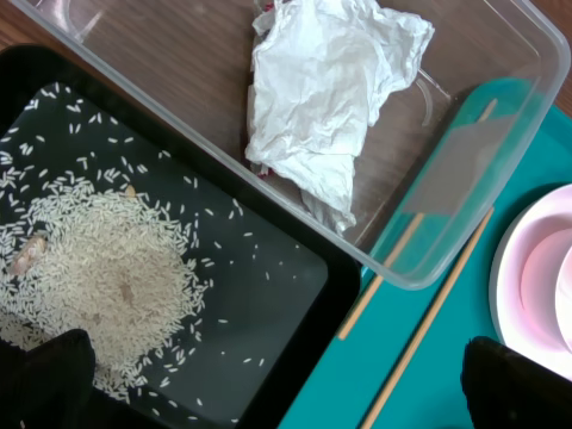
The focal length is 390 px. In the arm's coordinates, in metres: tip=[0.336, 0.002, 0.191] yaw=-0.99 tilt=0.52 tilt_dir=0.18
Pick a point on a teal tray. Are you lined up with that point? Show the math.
Teal tray: pixel (566, 159)
Where the gripper would land: (221, 265)
Offset right in the image ≈ 0.307 m
Offset up in the image ≈ 0.092 m
Image right, in the arm's axes = (cos(yaw), sin(yaw)) = (cos(-0.99), sin(-0.99)) = (0.549, -0.836)
Image up, in the arm's axes = (-sin(yaw), cos(yaw)) = (0.836, 0.549)
Move = offset right × image right + offset up × image up = 0.307 × (0.549, -0.836) + 0.092 × (0.836, 0.549) = (0.245, -0.206) m
Target = tip + move = (0.336, 0.002) + (0.245, -0.206) = (0.581, -0.204) m
Distance to move = √(0.245² + (-0.206)²) = 0.320 m
Lined up (within 0.02 m)? 0.320 ≥ 0.02, so no
